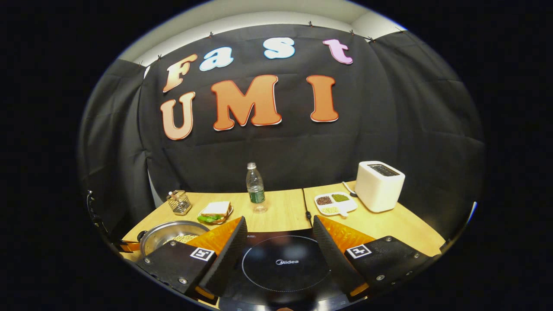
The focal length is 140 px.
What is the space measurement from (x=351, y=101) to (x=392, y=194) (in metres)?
0.610

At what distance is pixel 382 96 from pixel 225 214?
117.2 cm

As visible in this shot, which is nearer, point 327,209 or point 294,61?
point 327,209

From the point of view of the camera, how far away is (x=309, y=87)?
63.8 centimetres

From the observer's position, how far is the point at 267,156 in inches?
28.68

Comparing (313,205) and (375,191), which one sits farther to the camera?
(313,205)

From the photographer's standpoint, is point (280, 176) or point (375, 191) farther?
point (280, 176)

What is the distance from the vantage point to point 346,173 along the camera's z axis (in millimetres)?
752

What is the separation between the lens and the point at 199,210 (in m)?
0.558

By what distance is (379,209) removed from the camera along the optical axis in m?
0.352

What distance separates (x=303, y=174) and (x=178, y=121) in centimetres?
83.8

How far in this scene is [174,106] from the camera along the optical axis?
2.065 ft

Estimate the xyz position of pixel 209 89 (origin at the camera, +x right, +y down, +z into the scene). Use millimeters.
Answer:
(-378, -445, 615)

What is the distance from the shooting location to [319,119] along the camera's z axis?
68.2 centimetres

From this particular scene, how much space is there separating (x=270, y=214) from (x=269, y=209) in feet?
0.120

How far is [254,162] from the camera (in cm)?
73.6

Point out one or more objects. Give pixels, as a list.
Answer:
- induction cooktop (285, 263)

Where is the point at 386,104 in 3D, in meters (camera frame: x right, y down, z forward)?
(0.741, -0.418, 0.634)
